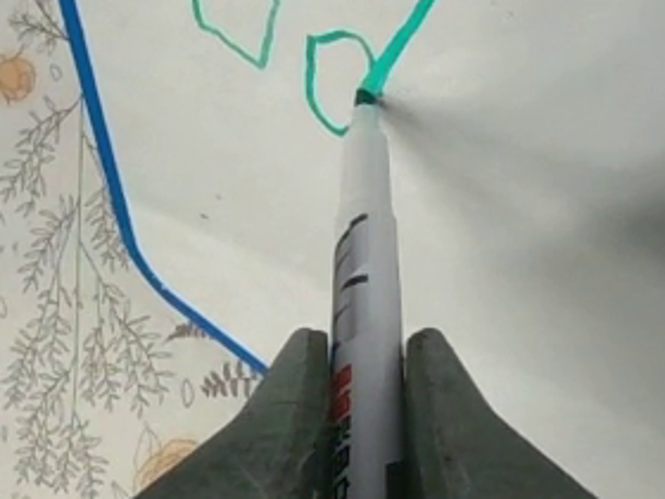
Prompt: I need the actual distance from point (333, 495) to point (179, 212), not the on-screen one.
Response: About 0.188 m

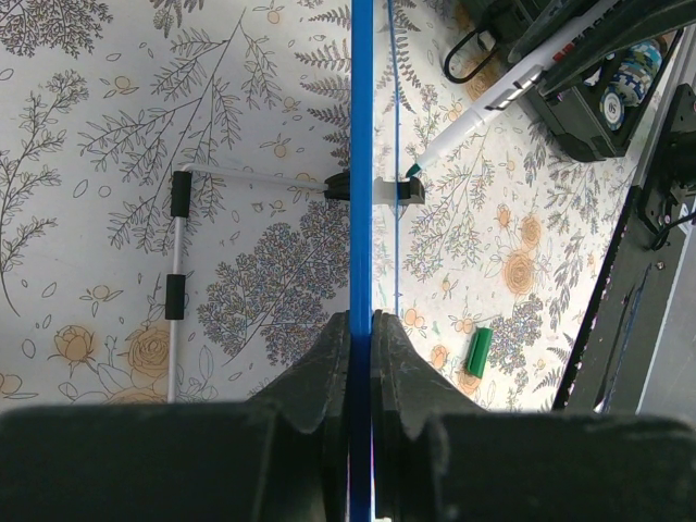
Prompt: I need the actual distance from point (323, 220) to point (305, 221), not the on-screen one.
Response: About 0.014 m

